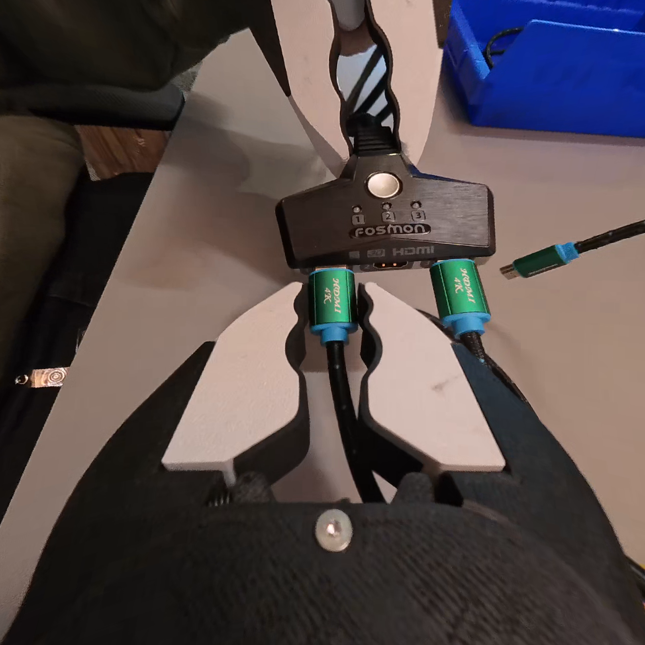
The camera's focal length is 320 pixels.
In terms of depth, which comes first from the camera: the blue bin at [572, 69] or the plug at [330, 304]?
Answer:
plug
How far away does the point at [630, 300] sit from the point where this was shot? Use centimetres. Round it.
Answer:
27
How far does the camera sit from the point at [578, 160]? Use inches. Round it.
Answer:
13
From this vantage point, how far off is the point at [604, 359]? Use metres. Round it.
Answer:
0.24
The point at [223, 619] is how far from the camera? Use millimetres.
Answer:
44
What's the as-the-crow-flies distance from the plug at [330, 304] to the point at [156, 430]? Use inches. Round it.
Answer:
3
